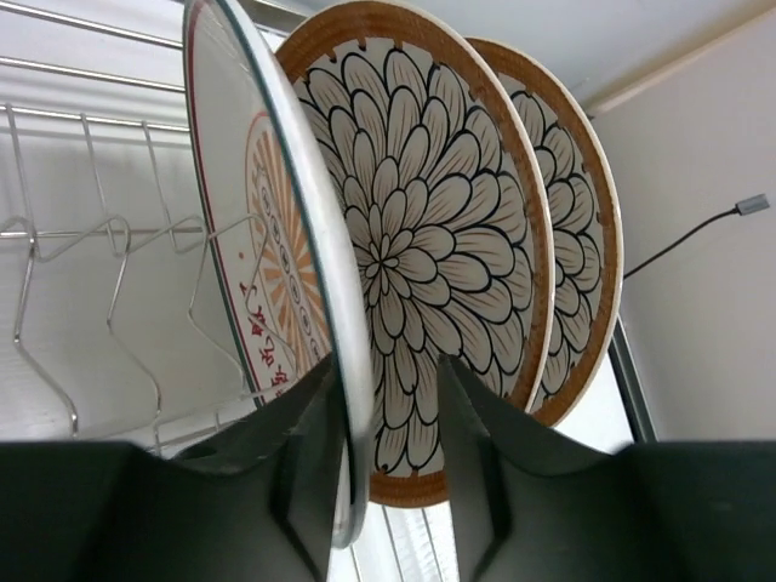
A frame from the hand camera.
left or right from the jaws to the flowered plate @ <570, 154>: Right.
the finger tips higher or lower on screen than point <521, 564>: Higher.
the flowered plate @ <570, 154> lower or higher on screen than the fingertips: Higher.
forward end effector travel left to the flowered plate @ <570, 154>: 7.4 centimeters.
